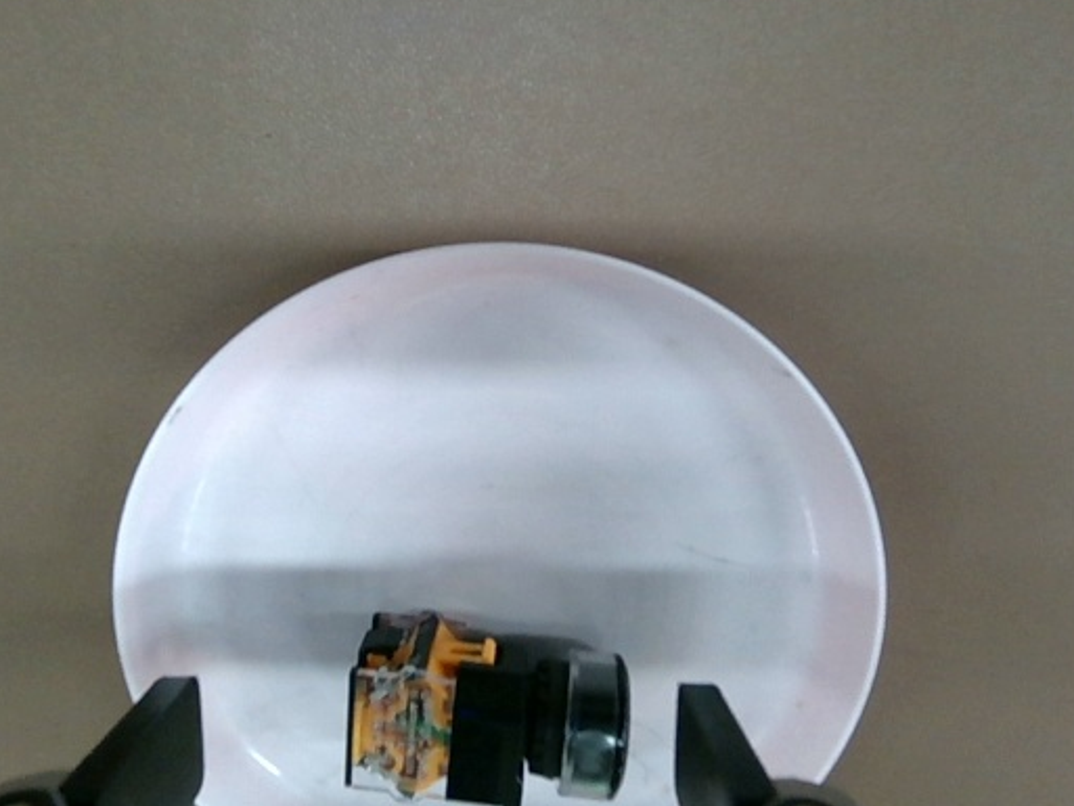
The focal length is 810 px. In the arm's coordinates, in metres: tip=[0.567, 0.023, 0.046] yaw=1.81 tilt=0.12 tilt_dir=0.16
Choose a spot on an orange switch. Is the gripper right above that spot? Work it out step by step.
Orange switch: pixel (474, 710)
Where the gripper would land: (457, 592)
Gap right in the image: about 0.004 m
Gap up in the image: about -0.016 m
Image right, in the arm's axes = (cos(yaw), sin(yaw)) = (cos(1.81), sin(1.81)) = (-0.237, 0.972)
Image up, in the arm's axes = (-sin(yaw), cos(yaw)) = (-0.972, -0.237)
Move = gap right * image right + gap up * image up = 0.004 * (-0.237, 0.972) + (-0.016) * (-0.972, -0.237) = (0.015, 0.008) m
New position = tip + move = (0.567, 0.023) + (0.015, 0.008) = (0.582, 0.031) m
Length of the move = sqrt(0.015^2 + 0.008^2) = 0.017 m
Lined up (within 0.02 m)? 0.017 < 0.02, so yes
